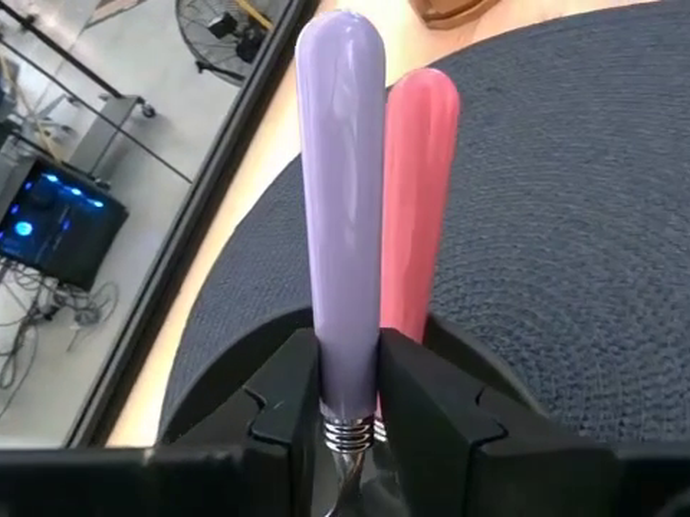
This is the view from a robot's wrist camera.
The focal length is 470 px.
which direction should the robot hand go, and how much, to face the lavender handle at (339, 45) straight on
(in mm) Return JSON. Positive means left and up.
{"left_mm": 4, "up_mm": 63}
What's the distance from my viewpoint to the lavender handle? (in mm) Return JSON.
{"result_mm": 75}
